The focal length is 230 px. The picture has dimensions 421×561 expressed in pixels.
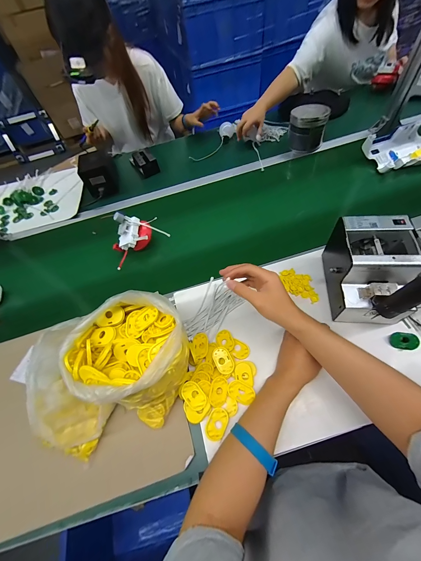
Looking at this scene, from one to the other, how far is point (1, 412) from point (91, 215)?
648 millimetres

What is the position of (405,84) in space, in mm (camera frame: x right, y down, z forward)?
(623, -626, 729)

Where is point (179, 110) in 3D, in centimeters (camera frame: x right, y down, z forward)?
(-14.5, -79.4, 106.2)

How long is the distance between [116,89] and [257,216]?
79.3cm

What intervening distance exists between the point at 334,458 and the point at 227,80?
6.699 feet

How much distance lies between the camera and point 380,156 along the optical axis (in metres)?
0.745

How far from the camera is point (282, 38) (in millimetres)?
1461

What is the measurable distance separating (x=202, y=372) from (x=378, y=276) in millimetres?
405

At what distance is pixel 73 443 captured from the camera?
1.388 ft

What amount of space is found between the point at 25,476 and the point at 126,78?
1.359m

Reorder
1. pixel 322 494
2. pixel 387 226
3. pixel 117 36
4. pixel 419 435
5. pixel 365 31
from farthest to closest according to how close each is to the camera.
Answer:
pixel 365 31, pixel 117 36, pixel 387 226, pixel 322 494, pixel 419 435

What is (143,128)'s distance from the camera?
1076 mm

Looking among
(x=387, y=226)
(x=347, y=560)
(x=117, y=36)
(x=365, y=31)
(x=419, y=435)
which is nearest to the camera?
(x=347, y=560)

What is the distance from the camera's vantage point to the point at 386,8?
83.8 cm

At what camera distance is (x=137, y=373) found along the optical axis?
35.8cm

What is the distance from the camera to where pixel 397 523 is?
0.266m

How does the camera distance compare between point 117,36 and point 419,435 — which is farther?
point 117,36

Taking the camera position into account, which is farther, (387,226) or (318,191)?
(318,191)

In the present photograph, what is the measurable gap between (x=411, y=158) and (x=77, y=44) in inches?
42.87

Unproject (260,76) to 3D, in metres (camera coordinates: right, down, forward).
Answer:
(0.341, -1.399, 1.564)

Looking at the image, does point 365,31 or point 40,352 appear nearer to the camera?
point 40,352

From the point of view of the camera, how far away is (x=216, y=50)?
56.25 inches

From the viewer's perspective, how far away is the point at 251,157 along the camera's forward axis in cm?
98.0
